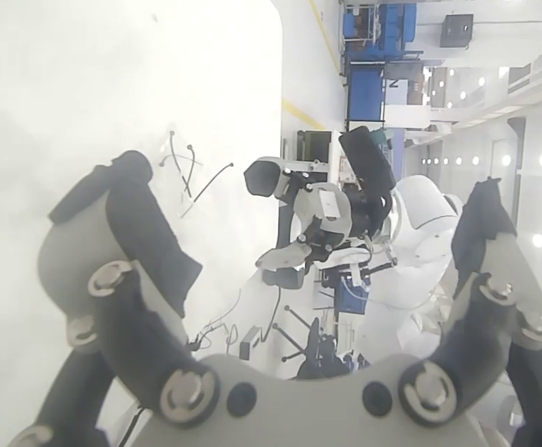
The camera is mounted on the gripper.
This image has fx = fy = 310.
Input: I want to know how far the point at <410, 39> is from the camera.
Output: 4485 millimetres.
Input: I want to know how far the point at <214, 141> is from the camera.
Output: 488 millimetres.
Input: I want to know how far the point at <8, 376> is from the camera.
Output: 267 millimetres.
Input: I want to know how far the point at <358, 105> is from the camera.
Output: 5483 millimetres.
Input: I want to know how far the point at <538, 141> is from the camera.
Output: 4583 millimetres.
Input: I want to know how far the point at <111, 406> is from the camera.
Output: 375 millimetres.
Input: How far from the camera would you say the point at <316, 190> is?
Output: Close to 369 millimetres.
